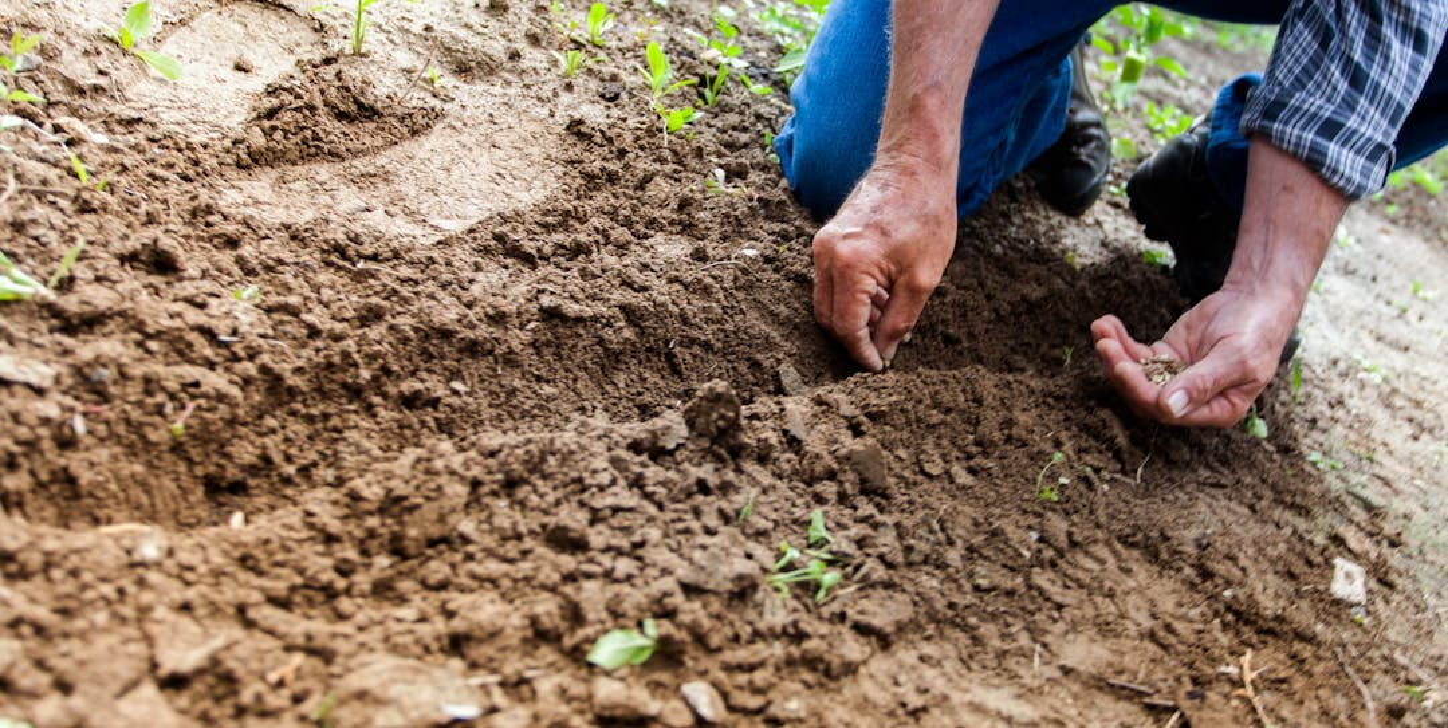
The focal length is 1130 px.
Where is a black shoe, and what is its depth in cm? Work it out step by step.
Pixel: (1191, 215)
Edges: (1161, 148), (1281, 359)
Span in the image = √((1281 − 1161)² + (359 − 148)²) = 243 px
True span ≈ 16.0 cm
Distance from the camera = focal length × true span ÷ span in the image = 1130 × 16.0 ÷ 243 = 74.4 cm
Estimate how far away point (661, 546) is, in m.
0.447
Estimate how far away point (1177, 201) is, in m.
0.754
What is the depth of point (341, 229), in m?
0.541
